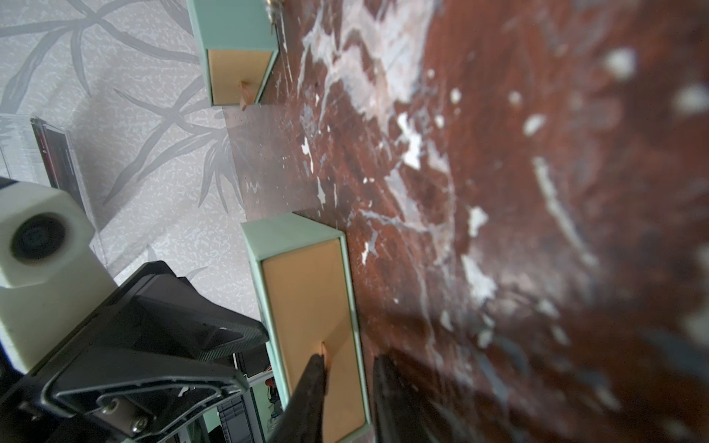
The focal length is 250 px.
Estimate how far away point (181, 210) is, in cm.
66.9
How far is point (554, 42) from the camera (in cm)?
3.2
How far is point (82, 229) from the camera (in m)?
0.122
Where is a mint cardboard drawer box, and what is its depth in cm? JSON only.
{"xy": [299, 260], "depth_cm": 9.6}
